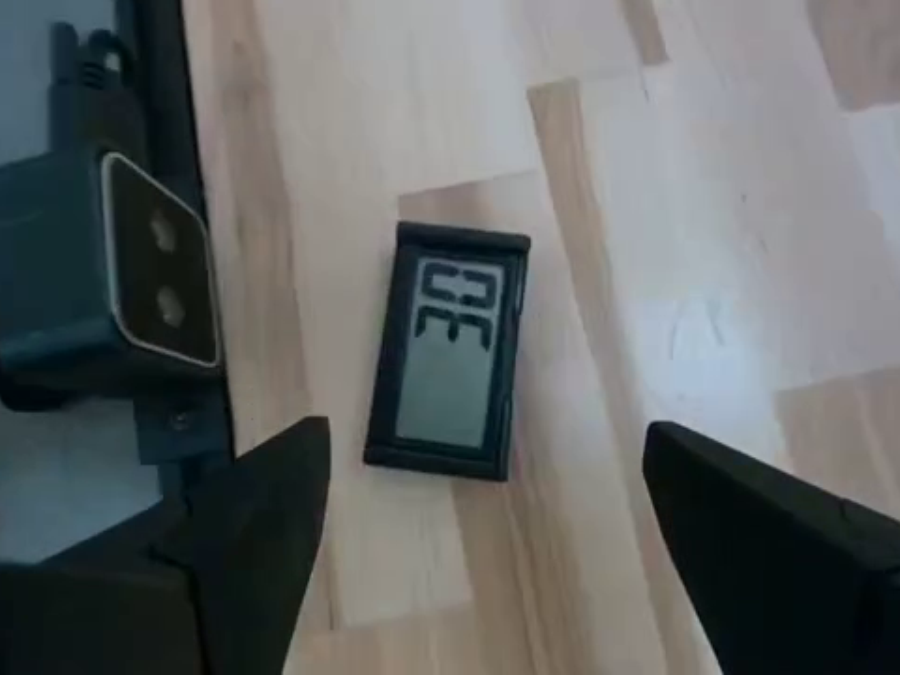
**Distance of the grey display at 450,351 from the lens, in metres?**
Approximately 0.159 m.

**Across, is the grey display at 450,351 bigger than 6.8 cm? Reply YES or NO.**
NO

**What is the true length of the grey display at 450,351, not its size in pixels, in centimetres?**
That's around 6.5 cm.

